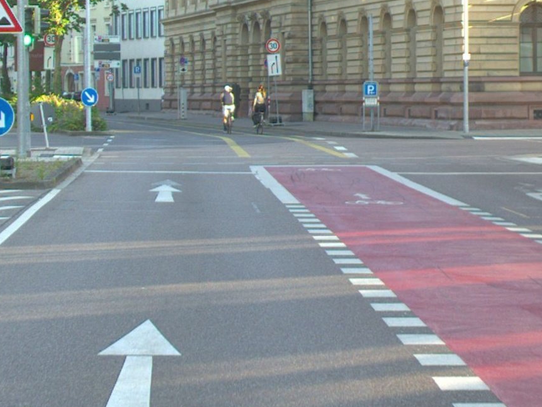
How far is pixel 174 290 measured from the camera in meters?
15.6

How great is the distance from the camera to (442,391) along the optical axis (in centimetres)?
1079

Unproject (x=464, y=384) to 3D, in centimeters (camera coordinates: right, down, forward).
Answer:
(98, 91, 1095)

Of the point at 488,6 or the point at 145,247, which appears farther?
the point at 488,6

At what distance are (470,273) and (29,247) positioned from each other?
167 inches

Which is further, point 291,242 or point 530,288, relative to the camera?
point 291,242

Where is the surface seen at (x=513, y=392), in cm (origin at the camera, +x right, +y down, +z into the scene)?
(119, 92, 1064)

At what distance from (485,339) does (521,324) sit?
0.80 meters

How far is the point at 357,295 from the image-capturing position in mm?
15436

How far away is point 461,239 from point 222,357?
9.21 metres

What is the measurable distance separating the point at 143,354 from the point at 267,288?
411 cm

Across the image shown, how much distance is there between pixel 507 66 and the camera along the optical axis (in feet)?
237

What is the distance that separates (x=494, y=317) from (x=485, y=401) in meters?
3.68

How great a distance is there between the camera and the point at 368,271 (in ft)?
56.8

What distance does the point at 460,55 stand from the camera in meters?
76.0

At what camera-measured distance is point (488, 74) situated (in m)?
71.4

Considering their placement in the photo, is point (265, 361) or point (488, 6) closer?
point (265, 361)

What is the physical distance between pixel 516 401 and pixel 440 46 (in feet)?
221

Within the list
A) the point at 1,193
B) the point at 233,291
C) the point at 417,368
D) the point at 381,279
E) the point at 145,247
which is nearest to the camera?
the point at 417,368

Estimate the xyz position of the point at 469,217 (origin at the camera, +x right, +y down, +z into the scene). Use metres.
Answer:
(2.25, 0.16, 24.38)

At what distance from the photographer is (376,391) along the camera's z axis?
34.8 feet

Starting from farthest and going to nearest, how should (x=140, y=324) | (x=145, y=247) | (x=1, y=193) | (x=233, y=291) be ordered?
(x=1, y=193)
(x=145, y=247)
(x=233, y=291)
(x=140, y=324)

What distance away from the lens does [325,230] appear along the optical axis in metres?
22.1
